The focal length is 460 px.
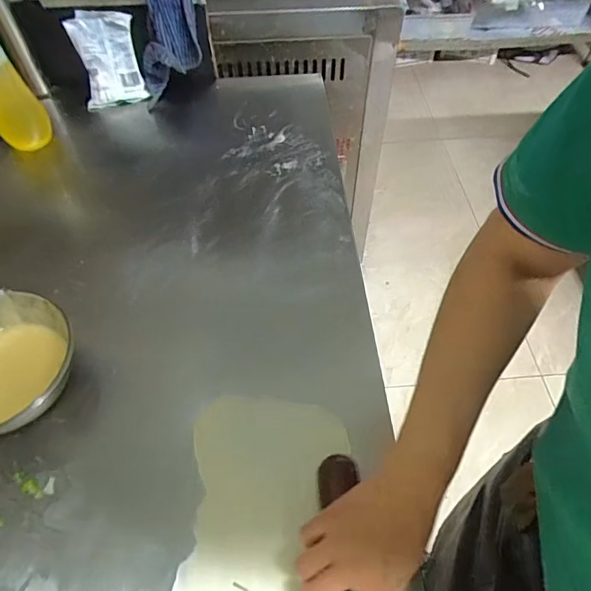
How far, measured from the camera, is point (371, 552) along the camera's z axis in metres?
0.362

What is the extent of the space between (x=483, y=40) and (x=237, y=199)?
7.266 feet

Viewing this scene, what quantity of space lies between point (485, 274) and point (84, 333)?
0.451 meters

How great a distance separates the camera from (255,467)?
46.4 centimetres

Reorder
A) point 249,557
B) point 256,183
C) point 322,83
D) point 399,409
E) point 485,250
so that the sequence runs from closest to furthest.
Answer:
1. point 485,250
2. point 249,557
3. point 256,183
4. point 322,83
5. point 399,409

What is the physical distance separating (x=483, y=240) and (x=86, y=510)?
17.29 inches

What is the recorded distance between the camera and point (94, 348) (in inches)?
21.26

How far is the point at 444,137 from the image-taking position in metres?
2.131

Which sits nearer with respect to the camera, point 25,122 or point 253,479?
point 253,479

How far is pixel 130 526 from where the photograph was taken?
0.435 m

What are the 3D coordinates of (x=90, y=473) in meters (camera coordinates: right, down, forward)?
(-0.209, 0.181, 0.464)

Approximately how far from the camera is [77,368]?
0.525 metres

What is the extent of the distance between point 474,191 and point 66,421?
6.083ft

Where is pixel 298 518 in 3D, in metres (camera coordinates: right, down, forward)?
(0.003, 0.215, 0.439)

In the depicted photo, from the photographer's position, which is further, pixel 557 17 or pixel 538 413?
pixel 557 17

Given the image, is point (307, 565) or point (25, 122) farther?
point (25, 122)

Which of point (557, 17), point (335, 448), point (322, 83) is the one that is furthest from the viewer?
point (557, 17)

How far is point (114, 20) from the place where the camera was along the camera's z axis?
765 millimetres

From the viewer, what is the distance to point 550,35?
223.2 centimetres

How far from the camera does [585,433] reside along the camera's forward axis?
0.252 meters

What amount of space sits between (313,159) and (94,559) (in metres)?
0.601

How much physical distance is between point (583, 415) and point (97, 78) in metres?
0.865

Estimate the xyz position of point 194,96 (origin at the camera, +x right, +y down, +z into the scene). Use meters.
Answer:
(-0.186, -0.369, 0.844)
